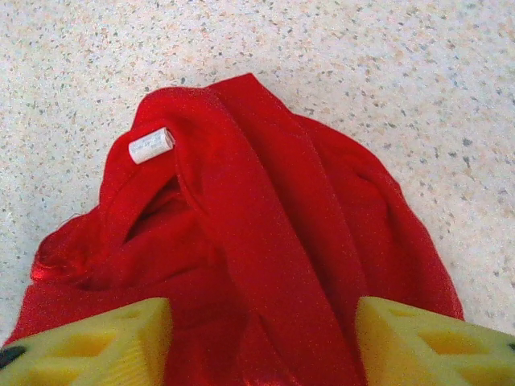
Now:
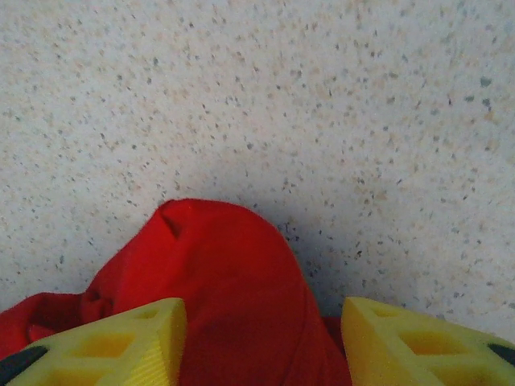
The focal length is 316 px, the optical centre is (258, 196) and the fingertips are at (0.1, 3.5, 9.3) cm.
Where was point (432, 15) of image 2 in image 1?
[429, 81]
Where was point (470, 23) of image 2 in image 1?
[459, 92]
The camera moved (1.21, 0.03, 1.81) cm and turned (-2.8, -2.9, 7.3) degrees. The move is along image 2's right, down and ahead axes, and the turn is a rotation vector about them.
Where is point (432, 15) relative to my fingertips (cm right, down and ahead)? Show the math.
Match in image 1: (429, 81)
Lens distortion: small
Corrected for the turn = (429, 81) rotated by (2.8, 2.9, -7.3) degrees = (436, 37)
Parallax in y = 37 - 15 = 22 px
Pixels from centre = 37 - 196 = -159 px
Depth = (focal length · move down - pixels from centre · move ahead) / parallax = (316 · 0.03 - (-159) · 1.81) / 22 = (9.48 - (-287.79)) / 22 = 297.27 / 22 = 13.5 cm
Right of the camera = (x - centre x) · depth / focal length = (432 - 258) · 13.5 / 316 = 7.4 cm
Down from the camera = (y - centre y) · depth / focal length = (15 - 196) · 13.5 / 316 = -7.7 cm
From the fingertips = (right, down, depth) - fingertips = (7.4, -7.7, 13.5) - (0.1, 3.5, 9.3) = (7.3, -11.2, 4.2) cm
Between the fingers? no
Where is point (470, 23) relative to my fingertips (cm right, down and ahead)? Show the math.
Match in image 1: (459, 92)
Lens distortion: small
Corrected for the turn = (459, 92) rotated by (2.8, 2.9, -7.3) degrees = (470, 43)
Parallax in y = 43 - 23 = 20 px
Pixels from centre = 43 - 196 = -153 px
Depth = (focal length · move down - pixels from centre · move ahead) / parallax = (316 · 0.03 - (-153) · 1.81) / 20 = (9.48 - (-276.93)) / 20 = 286.41 / 20 = 14.3 cm
Right of the camera = (x - centre x) · depth / focal length = (470 - 258) · 14.3 / 316 = 9.6 cm
Down from the camera = (y - centre y) · depth / focal length = (23 - 196) · 14.3 / 316 = -7.8 cm
From the fingertips = (right, down, depth) - fingertips = (9.6, -7.8, 14.3) - (0.1, 3.5, 9.3) = (9.5, -11.3, 5.0) cm
Between the fingers? no
